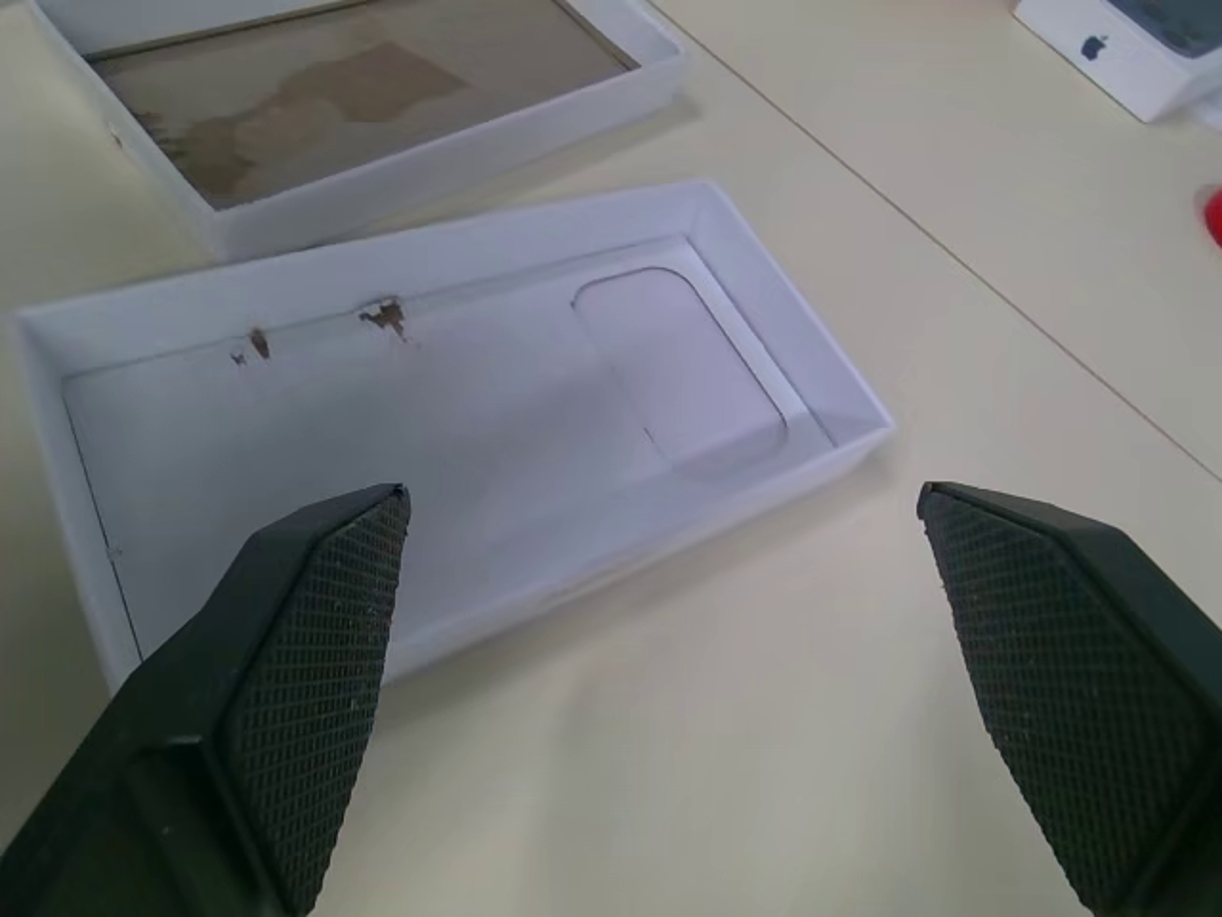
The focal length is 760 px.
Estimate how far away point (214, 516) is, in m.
0.174
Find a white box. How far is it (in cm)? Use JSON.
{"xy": [604, 383], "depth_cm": 22.6}
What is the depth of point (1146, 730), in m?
0.062
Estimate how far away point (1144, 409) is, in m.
0.283
